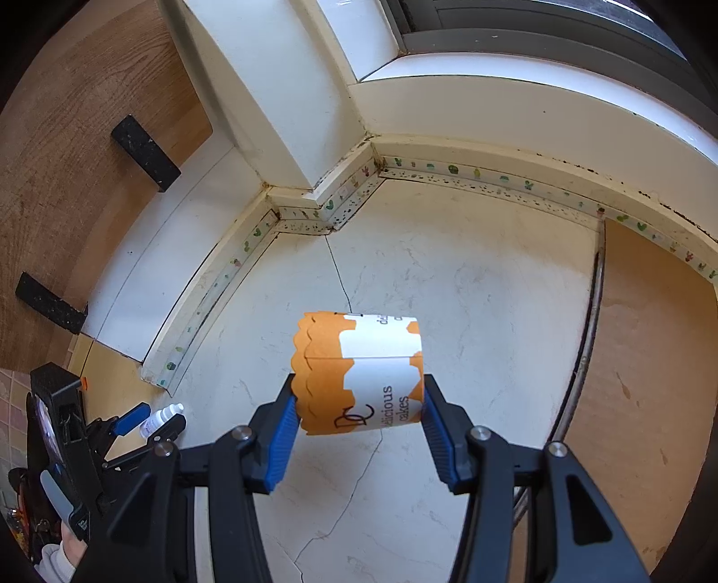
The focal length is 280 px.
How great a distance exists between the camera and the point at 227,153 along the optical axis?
0.792 ft

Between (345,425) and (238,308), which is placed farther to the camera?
(238,308)

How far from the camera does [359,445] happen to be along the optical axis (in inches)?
6.66

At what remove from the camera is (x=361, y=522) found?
0.141m

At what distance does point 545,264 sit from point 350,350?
0.174 m

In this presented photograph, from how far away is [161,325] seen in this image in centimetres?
25.3

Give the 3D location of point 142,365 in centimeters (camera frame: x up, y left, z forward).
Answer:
(-6.8, 25.7, 24.1)

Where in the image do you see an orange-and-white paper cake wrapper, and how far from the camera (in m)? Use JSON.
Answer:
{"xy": [359, 372], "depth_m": 0.101}

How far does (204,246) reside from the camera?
0.270 m

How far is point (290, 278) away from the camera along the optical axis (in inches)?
10.44

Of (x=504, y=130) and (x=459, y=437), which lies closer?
(x=459, y=437)

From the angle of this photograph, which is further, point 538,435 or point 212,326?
point 212,326

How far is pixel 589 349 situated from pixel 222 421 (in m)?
0.303

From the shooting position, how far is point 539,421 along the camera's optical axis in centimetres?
13.4

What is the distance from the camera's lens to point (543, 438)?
0.128m

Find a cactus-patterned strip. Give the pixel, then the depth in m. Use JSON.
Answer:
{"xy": [493, 177], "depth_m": 0.224}

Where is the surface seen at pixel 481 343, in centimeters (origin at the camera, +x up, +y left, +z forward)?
(-2.5, -8.2, 17.3)

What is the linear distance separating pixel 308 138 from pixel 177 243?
17.5 centimetres

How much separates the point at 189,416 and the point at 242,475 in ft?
0.770
